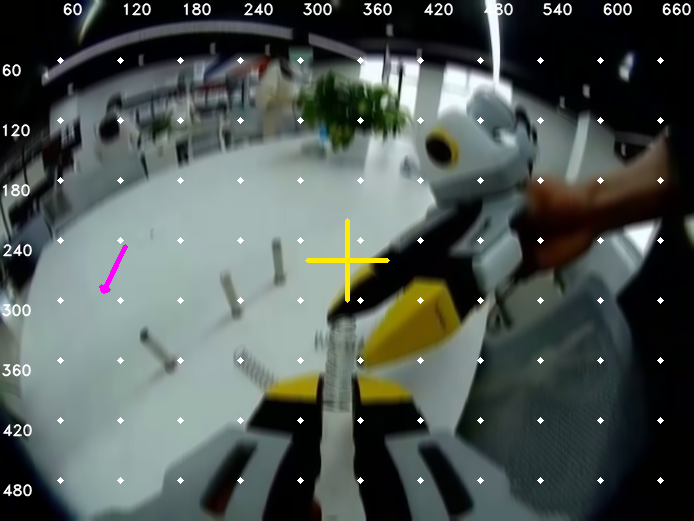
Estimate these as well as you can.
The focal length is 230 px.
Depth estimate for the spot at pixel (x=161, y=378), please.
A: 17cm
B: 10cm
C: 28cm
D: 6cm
A: 17cm
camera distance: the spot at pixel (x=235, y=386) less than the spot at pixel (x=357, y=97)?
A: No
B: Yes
B: Yes
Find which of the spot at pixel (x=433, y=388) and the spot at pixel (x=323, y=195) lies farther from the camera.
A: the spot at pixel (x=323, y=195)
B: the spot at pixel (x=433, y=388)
A: the spot at pixel (x=323, y=195)
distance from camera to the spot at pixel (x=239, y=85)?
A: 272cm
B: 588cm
A: 272cm
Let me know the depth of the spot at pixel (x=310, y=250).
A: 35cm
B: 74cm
A: 35cm
